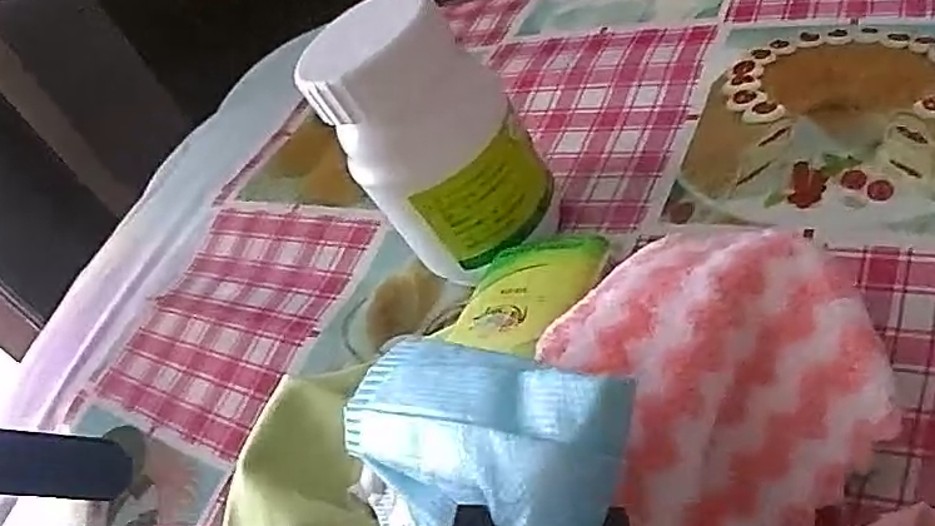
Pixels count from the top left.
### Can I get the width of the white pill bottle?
Just about 5.6 cm.

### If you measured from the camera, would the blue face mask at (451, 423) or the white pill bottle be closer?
Going with the blue face mask.

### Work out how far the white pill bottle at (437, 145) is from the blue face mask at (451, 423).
About 12.6 cm.

